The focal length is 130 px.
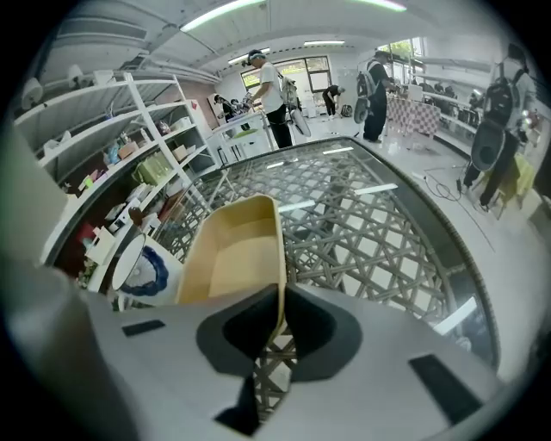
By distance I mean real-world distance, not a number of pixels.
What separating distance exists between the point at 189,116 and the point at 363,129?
2.954 meters

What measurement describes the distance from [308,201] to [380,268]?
151 mm

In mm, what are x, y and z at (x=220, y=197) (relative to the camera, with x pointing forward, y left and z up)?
(320, 155, 56)

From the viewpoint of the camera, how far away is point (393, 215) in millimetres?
156

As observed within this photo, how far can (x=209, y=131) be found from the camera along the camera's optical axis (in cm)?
208.1

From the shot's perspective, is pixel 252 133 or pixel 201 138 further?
pixel 201 138

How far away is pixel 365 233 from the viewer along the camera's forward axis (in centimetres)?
15.5

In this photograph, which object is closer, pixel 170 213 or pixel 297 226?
pixel 297 226

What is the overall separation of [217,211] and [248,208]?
40 millimetres

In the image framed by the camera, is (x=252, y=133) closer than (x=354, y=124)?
Yes

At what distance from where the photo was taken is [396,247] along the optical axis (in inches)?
5.07

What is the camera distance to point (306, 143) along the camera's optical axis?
38.5 centimetres

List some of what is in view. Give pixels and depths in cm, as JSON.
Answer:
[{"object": "container", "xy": [232, 251], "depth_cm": 14.8}]

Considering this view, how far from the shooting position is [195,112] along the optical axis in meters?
1.642

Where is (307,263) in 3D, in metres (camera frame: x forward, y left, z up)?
(0.156, -0.035, -0.056)

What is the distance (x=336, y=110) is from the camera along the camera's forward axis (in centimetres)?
353.8

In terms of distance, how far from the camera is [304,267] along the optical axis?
15.3 cm

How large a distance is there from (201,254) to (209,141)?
8.779 ft
